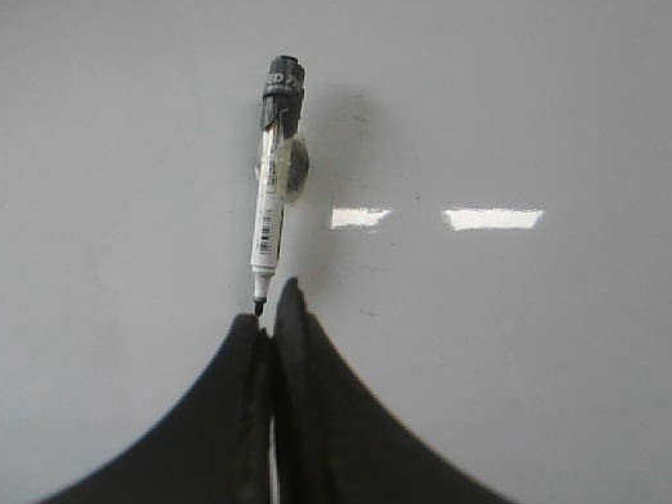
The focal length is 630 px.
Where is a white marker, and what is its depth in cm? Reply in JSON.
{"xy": [273, 209], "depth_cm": 31.9}
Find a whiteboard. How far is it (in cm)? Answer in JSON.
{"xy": [58, 165], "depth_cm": 35.8}
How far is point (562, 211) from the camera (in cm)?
34.7
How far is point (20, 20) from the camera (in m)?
0.37
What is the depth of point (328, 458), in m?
0.07
